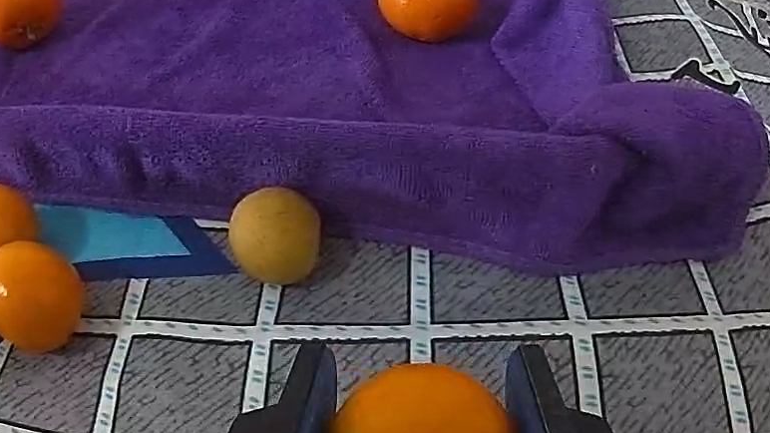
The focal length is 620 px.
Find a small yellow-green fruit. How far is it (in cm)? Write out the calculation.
Pixel: (272, 234)
Edge pixels: (274, 187), (274, 283)
Apparent span = 283 - 187 = 96 px
Physical span ≈ 2.6 cm
Depth = focal length * physical span / apparent span = 620 * 2.6 / 96 = 16.8 cm
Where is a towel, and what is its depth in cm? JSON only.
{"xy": [222, 55], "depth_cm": 23.7}
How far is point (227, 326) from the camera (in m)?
0.162
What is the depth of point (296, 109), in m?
0.213
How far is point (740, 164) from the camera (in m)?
0.162
